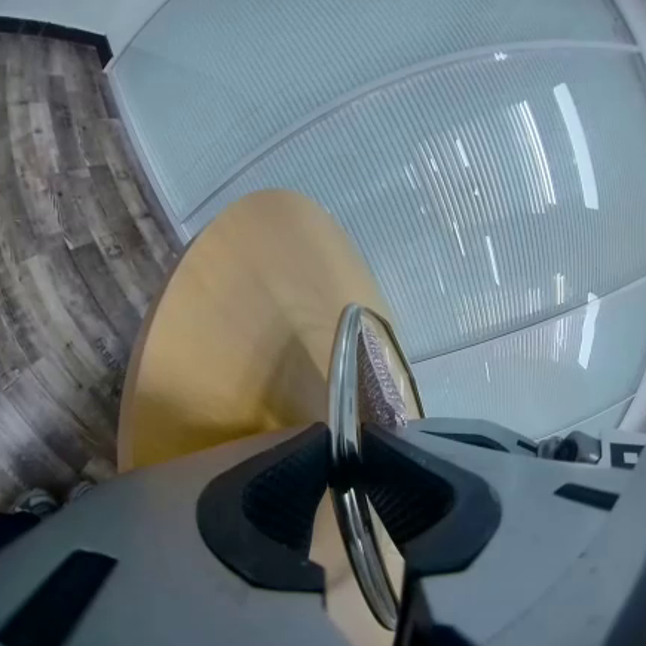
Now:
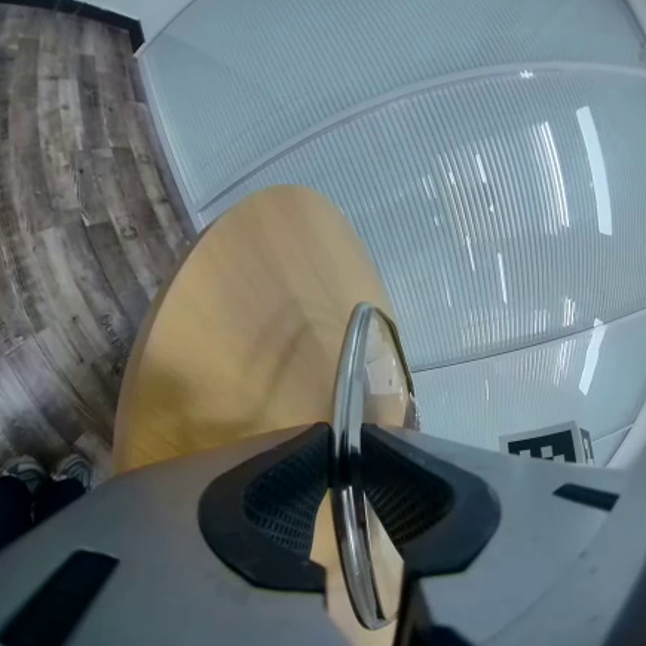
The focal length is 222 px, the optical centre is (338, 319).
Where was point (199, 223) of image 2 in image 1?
[184, 234]
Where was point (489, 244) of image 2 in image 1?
[477, 228]
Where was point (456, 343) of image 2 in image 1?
[453, 330]
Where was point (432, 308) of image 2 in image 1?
[426, 296]
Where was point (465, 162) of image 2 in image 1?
[446, 148]
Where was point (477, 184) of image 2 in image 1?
[460, 170]
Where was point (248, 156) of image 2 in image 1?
[228, 162]
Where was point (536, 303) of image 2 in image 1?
[529, 283]
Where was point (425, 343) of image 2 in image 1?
[422, 333]
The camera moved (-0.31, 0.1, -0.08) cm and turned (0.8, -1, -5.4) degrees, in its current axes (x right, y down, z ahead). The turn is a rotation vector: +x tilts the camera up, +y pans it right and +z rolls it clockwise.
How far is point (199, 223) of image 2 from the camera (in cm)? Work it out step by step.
Same point in image 1: (184, 234)
Lens distortion: too large to triangulate
Depth ≈ 88.0 cm
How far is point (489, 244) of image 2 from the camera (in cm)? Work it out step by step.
Same point in image 1: (477, 228)
Lens distortion: too large to triangulate
Depth ≈ 69.5 cm
